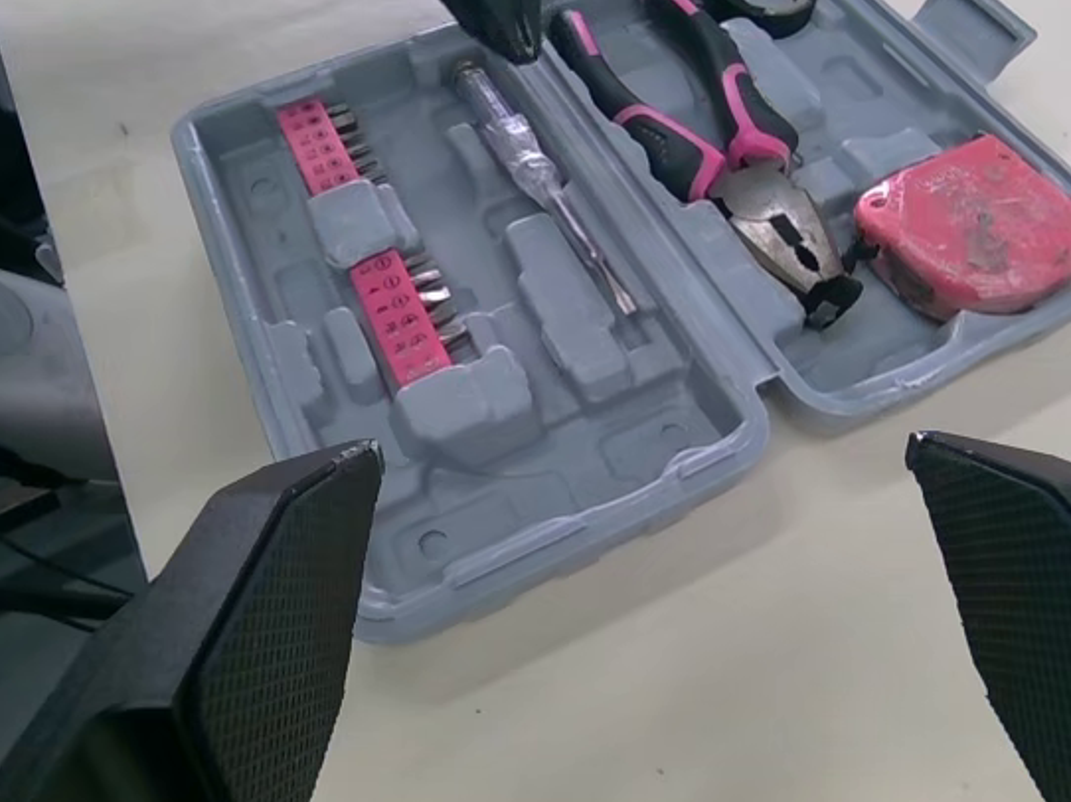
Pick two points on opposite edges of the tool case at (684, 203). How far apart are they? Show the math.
True size ≈ 26.0 cm
Opposite edges: (255, 400), (1022, 49)
Size in the image = √((1022 - 255)² + (400 - 49)²) = 843 px
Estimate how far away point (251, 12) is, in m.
0.33
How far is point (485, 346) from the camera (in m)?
0.23
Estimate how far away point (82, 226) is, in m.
0.27
